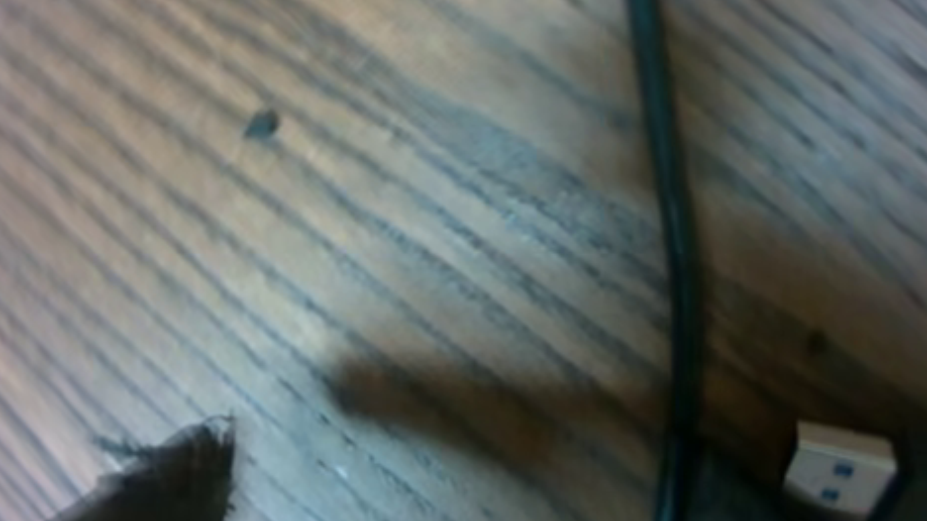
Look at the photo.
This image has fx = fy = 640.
gap fingertips the plug = 2 inches
